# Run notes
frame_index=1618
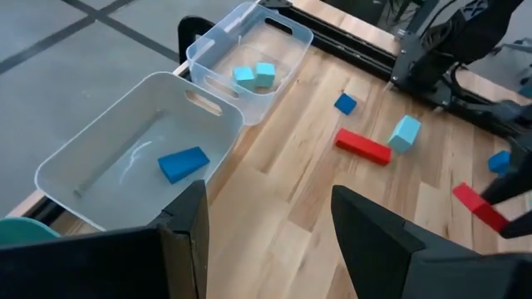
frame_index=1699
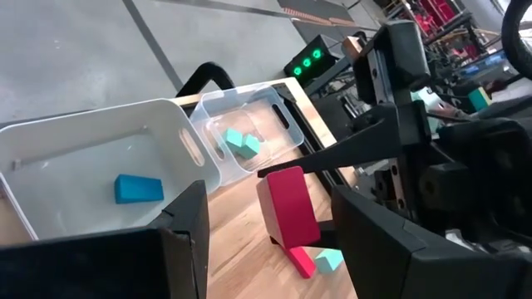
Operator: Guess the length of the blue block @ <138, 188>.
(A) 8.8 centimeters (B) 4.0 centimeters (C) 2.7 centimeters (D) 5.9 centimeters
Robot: D
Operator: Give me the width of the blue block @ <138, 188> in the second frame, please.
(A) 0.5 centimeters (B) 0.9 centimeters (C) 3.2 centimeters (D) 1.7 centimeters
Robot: C
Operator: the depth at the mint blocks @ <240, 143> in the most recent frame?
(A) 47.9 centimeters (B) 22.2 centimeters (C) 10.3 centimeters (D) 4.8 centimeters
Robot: A
